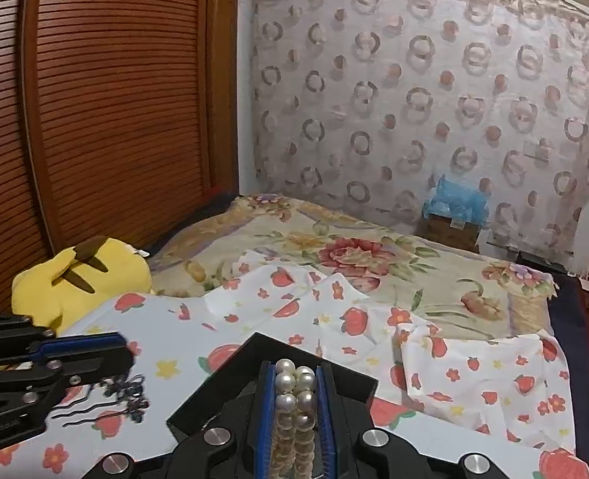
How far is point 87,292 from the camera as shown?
62.4 cm

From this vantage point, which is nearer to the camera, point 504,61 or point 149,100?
point 149,100

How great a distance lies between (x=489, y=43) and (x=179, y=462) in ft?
6.868

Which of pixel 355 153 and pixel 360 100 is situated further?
pixel 355 153

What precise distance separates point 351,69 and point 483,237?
129.1 centimetres

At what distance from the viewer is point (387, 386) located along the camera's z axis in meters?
0.601

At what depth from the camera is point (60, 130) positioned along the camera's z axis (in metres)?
0.716

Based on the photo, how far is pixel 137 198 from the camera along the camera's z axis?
104.3cm

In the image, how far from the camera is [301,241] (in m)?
1.250

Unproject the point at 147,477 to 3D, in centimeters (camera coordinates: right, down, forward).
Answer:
(-3.6, 5.6, 5.9)

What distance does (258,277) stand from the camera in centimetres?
92.7

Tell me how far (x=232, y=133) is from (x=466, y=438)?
2.245m

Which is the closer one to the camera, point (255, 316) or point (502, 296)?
point (255, 316)

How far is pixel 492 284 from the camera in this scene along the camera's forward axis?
1003 millimetres

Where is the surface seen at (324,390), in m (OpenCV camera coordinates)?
(0.010, 0.049, 0.100)

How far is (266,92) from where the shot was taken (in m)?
2.113

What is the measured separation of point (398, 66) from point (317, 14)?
61.2 centimetres
